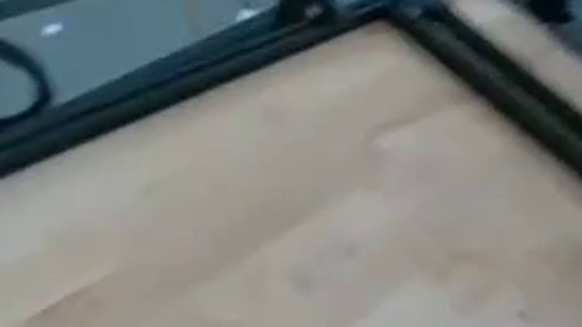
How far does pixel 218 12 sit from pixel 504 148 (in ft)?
5.26

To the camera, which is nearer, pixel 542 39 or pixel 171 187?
pixel 171 187

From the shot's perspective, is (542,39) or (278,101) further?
(542,39)

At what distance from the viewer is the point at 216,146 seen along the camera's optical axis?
0.63m

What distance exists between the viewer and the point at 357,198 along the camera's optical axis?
62.6 centimetres

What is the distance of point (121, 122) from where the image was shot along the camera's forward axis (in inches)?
24.55

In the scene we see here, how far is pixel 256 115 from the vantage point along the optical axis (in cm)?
67.0

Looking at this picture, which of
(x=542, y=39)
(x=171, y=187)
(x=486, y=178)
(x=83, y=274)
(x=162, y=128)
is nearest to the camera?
(x=83, y=274)

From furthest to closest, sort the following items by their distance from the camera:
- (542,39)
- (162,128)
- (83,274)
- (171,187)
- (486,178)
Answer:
(542,39) → (486,178) → (162,128) → (171,187) → (83,274)

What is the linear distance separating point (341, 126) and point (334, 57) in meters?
0.10

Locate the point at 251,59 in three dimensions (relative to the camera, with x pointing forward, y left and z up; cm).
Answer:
(70.5, 3.4, 9.5)

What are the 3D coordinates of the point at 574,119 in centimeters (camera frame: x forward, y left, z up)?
(74.9, -30.1, 4.7)

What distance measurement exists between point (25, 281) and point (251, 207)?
175 millimetres

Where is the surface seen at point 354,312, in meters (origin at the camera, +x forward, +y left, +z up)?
(0.542, -0.049, -0.113)

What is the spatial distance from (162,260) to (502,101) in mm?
403

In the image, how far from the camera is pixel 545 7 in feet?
6.85

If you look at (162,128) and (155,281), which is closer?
(155,281)

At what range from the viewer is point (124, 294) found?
516 millimetres

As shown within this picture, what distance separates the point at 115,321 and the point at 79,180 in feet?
0.42

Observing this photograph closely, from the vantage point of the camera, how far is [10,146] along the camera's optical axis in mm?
566

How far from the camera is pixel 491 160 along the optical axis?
69.7cm

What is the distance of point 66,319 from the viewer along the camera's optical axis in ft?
1.62

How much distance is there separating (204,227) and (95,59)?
4.835 ft
